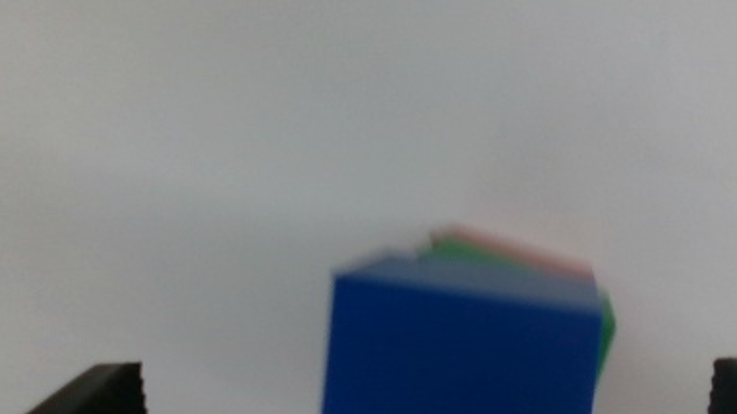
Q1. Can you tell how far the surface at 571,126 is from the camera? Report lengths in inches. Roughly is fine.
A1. The depth is 11 inches.

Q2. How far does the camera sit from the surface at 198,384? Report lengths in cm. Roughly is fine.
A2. Maybe 30 centimetres.

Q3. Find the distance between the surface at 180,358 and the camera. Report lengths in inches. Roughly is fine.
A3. It's 12 inches away.

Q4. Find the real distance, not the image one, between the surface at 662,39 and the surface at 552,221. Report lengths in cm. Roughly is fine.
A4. Estimated: 7 centimetres.

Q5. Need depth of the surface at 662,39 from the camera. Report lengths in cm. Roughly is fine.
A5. I'd say 27 centimetres.

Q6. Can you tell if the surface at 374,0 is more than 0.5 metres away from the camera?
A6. no

